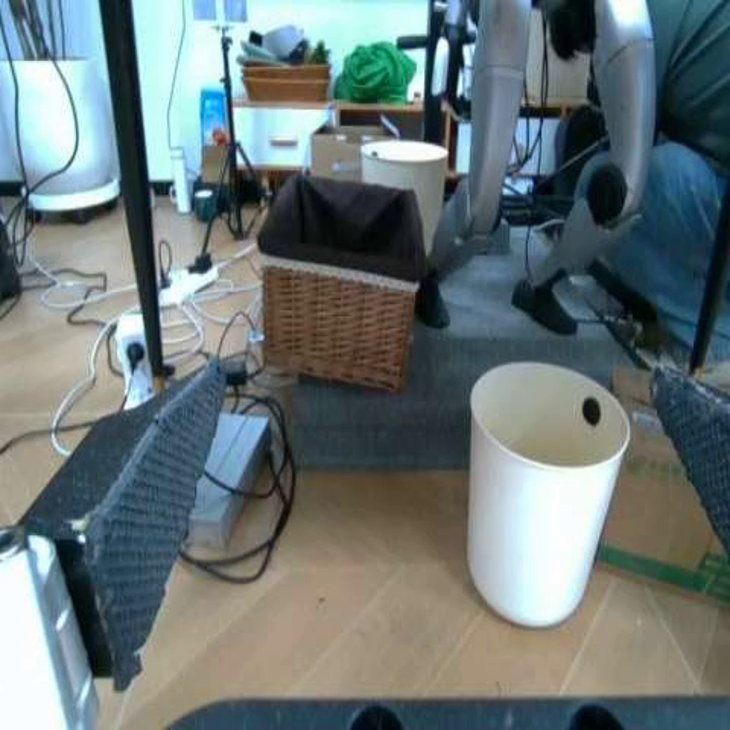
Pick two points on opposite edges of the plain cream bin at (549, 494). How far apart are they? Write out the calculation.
Physical span: about 19.4 cm
Edge pixels: (471, 493), (610, 496)
Span in pixels = sqrt((610 - 471)^2 + (496 - 493)^2) = 139 px
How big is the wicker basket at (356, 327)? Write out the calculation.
Physical span: about 28.9 cm
Edge pixels: (265, 312), (409, 336)
Span in pixels = sqrt((409 - 265)^2 + (336 - 312)^2) = 146 px
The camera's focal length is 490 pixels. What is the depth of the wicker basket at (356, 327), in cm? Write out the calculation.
Distance from the camera = focal length * physical span / span in pixels = 490 * 28.9 / 146 = 97.0 cm
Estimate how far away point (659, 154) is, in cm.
116.4
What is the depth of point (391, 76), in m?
2.181
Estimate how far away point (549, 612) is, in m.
0.741
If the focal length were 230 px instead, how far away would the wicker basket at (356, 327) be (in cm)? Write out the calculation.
Distance from the camera = focal length * physical span / span in pixels = 230 * 28.9 / 146 = 45.5 cm
